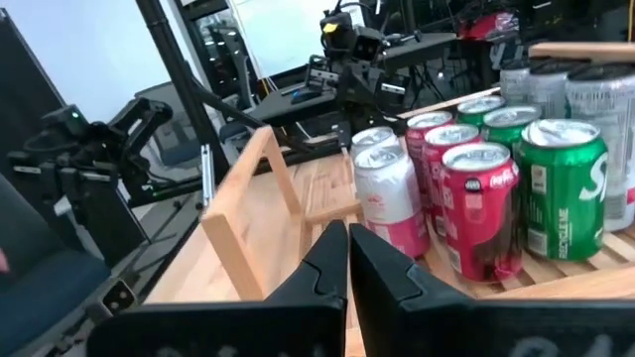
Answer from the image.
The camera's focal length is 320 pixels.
Prompt: How long is it, the red cola can located at (x=479, y=181)? (Unit: inches) Digits only.
Response: 5.1

Prompt: In three-dimensional space, how far apart are the red cola can located at (x=479, y=181) and the silver lid located at (x=552, y=133)? (Unit: inches) Digits only.
Response: 3.2

Prompt: How far into the scene is the red cola can located at (x=479, y=181), counting from the camera? (Unit: inches) Digits only.
Response: 10.1

